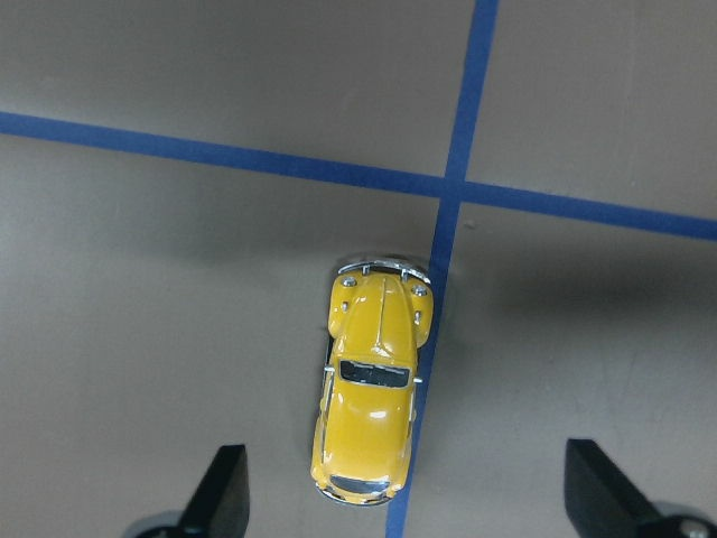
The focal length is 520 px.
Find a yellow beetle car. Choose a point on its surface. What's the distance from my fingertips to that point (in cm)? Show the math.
Where the fingertips would meet: pixel (401, 457), depth ~ 16.0 cm
Yellow beetle car: pixel (382, 297), depth ~ 23.0 cm
Ahead = object depth - fingertip depth = 23.0 - 16.0 = 7.0 cm
Right of the fingertips ~ -0.3 cm
Down from the fingertips ~ -4.6 cm
Straight-line distance = sqrt(ahead**2 + right**2 + down**2) = sqrt(7.0**2 + (-0.3)**2 + (-4.6)**2) = 8.4 cm
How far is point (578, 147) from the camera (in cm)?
24.0
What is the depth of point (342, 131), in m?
0.24
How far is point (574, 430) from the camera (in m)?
0.27
